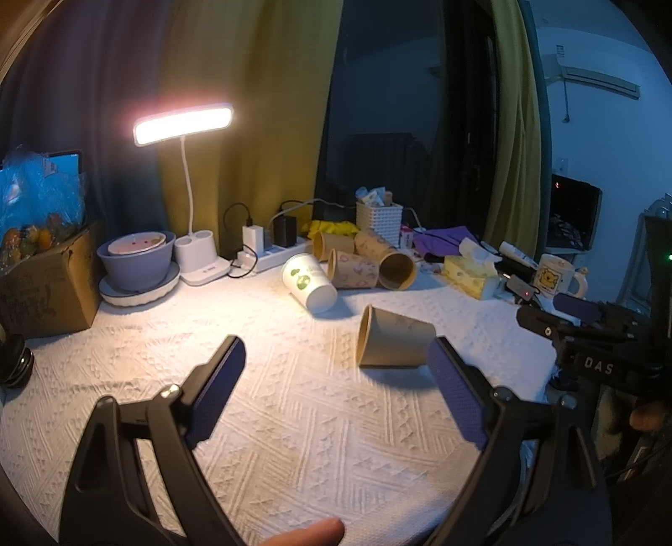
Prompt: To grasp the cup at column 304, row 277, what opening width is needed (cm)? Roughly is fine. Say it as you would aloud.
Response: Six centimetres.

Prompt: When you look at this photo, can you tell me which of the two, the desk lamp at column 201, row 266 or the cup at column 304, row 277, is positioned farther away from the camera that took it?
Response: The desk lamp.

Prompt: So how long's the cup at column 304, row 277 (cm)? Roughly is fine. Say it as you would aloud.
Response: Ten centimetres.

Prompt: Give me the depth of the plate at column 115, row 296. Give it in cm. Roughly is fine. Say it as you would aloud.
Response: Thirty-one centimetres.

